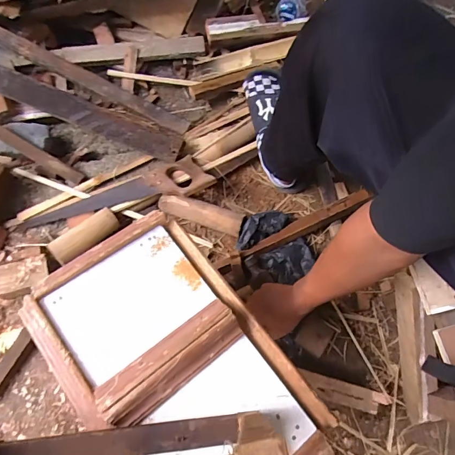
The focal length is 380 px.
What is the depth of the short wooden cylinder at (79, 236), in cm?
76.9
